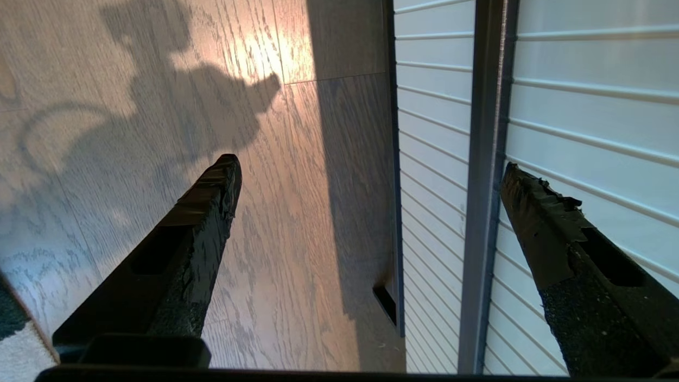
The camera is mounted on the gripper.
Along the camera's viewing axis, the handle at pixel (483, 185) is 21.1 cm out.
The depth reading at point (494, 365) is 25.9 cm.
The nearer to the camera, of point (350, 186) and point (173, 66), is point (173, 66).
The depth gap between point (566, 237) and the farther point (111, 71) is 26.1 cm.
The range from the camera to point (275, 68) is 40.2 cm.
